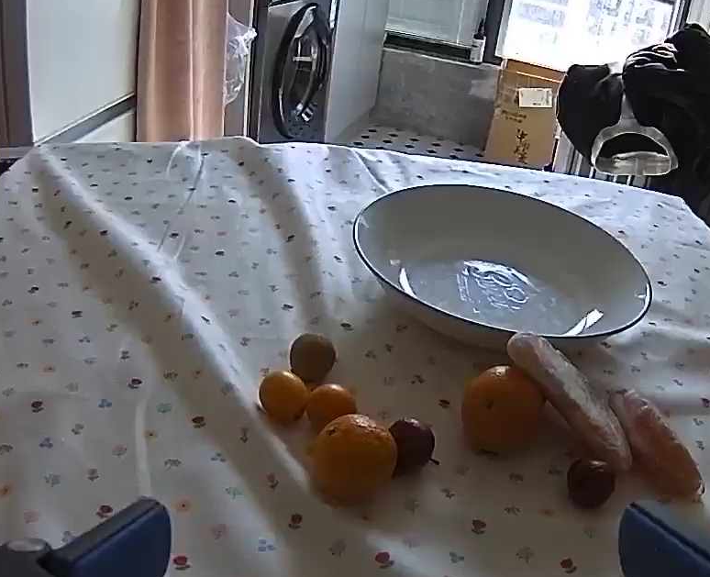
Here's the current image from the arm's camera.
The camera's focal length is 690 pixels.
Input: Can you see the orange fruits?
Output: Yes
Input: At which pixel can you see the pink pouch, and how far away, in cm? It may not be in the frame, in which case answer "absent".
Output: absent
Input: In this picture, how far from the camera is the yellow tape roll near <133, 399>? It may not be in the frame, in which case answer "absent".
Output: absent
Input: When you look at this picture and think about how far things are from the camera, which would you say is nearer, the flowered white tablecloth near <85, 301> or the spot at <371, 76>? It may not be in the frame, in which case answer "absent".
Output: The flowered white tablecloth near <85, 301> sits closer.
